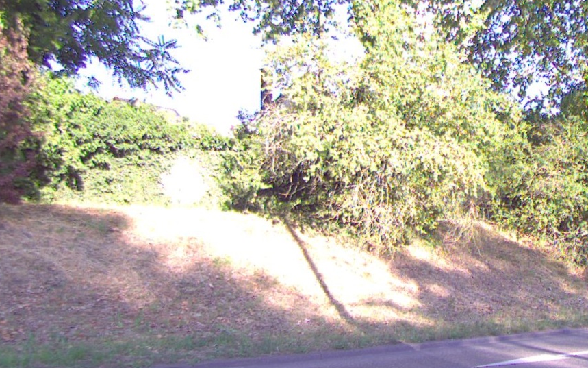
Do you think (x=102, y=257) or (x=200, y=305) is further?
(x=102, y=257)

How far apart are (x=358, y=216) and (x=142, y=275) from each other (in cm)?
649

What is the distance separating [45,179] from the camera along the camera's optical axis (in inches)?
748

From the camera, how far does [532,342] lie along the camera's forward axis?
37.6 feet

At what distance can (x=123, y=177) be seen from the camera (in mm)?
20276

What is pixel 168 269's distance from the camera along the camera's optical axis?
1351cm

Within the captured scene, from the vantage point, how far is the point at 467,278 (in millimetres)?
16474

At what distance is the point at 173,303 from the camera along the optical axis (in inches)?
477

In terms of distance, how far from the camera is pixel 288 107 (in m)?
18.2

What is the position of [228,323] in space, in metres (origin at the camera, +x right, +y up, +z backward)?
(-1.07, -2.25, -11.50)

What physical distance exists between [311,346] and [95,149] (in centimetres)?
1148

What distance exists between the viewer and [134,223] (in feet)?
49.9

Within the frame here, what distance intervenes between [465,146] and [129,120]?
9.86m

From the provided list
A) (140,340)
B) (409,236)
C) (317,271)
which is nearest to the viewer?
(140,340)

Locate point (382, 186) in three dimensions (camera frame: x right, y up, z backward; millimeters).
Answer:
(2077, -43, -15802)

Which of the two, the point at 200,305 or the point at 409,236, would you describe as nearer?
the point at 200,305

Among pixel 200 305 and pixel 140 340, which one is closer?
pixel 140 340

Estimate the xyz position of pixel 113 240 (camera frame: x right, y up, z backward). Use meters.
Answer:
(-3.54, -1.10, -14.15)

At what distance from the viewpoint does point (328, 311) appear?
1291 cm

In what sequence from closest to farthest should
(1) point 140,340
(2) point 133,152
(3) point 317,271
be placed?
(1) point 140,340 → (3) point 317,271 → (2) point 133,152

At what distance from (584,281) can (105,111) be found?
14.4 m

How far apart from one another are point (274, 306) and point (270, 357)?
322 centimetres

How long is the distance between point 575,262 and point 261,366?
14313 millimetres
